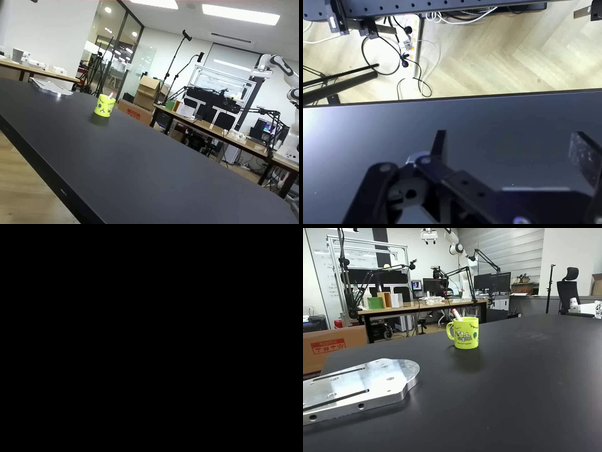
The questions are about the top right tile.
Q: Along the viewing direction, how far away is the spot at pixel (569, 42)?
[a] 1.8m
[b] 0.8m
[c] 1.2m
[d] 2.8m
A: [c] 1.2m
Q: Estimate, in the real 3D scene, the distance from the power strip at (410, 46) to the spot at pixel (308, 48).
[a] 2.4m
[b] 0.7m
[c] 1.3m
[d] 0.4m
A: [b] 0.7m
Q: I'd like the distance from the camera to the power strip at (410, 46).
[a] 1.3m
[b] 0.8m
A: [a] 1.3m
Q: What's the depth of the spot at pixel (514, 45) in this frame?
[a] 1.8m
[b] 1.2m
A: [b] 1.2m
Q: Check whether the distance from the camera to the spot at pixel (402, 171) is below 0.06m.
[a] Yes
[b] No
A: [b] No
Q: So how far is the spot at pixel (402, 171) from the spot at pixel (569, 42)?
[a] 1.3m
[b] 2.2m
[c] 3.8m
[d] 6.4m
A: [a] 1.3m
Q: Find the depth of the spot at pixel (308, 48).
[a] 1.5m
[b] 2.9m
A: [a] 1.5m
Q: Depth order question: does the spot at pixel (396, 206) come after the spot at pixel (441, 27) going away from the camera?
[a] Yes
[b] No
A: [b] No
